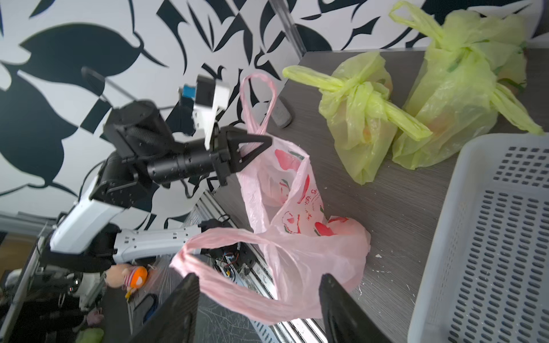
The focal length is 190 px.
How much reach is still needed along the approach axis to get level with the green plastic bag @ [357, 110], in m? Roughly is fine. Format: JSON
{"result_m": 0.32}
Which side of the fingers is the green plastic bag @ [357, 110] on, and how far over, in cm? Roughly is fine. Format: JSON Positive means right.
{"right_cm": 18}
